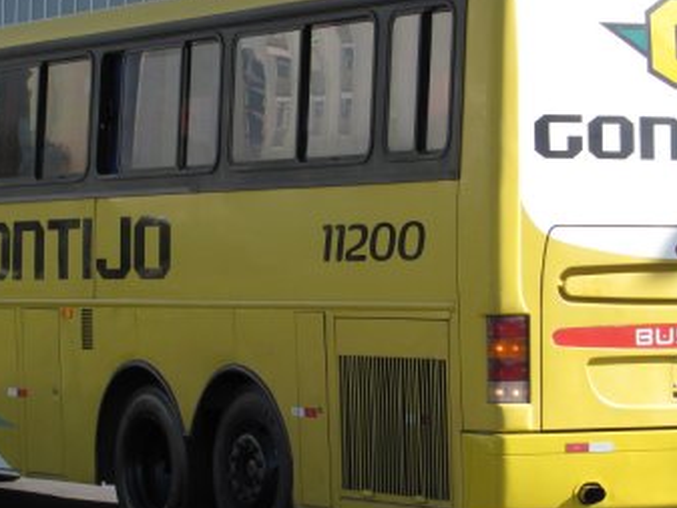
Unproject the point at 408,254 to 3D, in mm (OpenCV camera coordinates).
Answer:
(369, 0, 11962)

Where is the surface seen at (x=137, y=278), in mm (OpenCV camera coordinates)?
(-1256, 151, 14211)

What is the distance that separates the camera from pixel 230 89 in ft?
44.3

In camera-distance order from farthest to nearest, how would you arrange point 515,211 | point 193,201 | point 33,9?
point 33,9 → point 193,201 → point 515,211

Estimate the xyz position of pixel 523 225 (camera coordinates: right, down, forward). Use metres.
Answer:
(0.93, -0.14, 11.49)

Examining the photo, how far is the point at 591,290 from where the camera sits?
1168 cm

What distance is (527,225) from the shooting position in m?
11.5

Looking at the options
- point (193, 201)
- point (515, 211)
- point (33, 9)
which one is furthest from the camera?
point (33, 9)

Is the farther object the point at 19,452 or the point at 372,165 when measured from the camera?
the point at 19,452

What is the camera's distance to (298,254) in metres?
12.8

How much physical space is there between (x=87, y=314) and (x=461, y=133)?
3926 mm

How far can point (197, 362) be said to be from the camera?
1362 centimetres

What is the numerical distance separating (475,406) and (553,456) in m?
0.47

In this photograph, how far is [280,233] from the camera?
1294 centimetres

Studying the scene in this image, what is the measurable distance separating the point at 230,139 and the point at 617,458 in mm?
3207

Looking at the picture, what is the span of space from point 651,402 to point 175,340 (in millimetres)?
3297

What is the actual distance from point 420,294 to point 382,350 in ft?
1.50

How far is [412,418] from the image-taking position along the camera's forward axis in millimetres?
11908

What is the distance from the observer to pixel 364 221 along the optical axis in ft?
40.4

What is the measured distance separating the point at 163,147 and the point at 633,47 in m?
3.43

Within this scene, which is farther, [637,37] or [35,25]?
[35,25]

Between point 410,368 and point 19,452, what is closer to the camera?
point 410,368

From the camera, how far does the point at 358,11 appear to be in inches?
494
